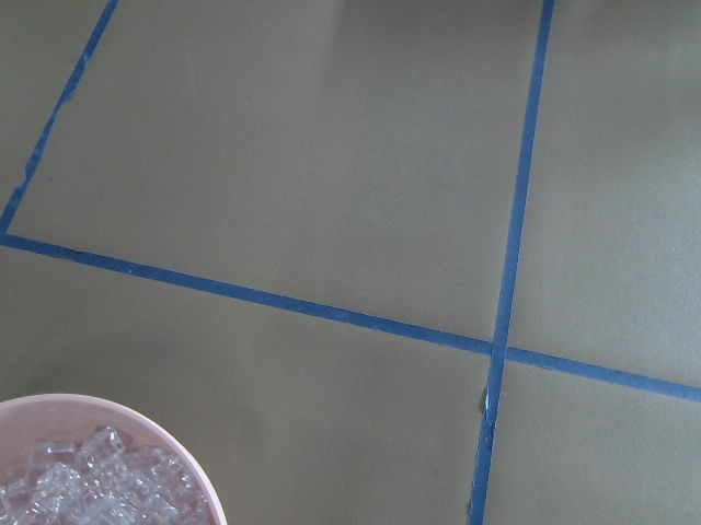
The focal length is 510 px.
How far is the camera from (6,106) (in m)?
0.44

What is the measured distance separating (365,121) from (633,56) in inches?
10.12

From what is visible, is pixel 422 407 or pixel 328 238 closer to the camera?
pixel 422 407

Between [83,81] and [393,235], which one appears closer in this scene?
[393,235]

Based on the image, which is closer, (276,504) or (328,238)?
(276,504)

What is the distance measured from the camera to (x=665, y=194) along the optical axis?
0.42 metres

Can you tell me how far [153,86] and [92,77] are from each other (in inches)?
2.24

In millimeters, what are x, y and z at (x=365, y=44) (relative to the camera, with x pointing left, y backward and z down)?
(-12, -465, -199)

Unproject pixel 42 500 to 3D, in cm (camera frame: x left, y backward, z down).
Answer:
(18.7, -30.5, 14.5)

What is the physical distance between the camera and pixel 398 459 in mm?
354

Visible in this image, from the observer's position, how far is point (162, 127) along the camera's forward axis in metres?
0.43

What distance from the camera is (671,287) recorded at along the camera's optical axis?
15.54 inches

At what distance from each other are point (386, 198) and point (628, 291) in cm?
20.2

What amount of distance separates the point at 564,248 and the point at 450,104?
158mm

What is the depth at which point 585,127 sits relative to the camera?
0.44 metres

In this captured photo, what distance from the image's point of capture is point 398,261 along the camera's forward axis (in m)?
0.40

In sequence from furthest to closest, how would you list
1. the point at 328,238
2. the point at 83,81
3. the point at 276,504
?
the point at 83,81 → the point at 328,238 → the point at 276,504

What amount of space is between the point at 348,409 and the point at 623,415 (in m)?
0.20

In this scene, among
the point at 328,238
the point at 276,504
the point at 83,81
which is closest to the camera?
the point at 276,504

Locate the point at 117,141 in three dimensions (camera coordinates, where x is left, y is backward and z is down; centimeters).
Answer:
(19.9, -43.0, -10.1)

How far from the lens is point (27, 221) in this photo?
0.41 metres

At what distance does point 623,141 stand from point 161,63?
1.351ft

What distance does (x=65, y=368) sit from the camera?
14.62 inches
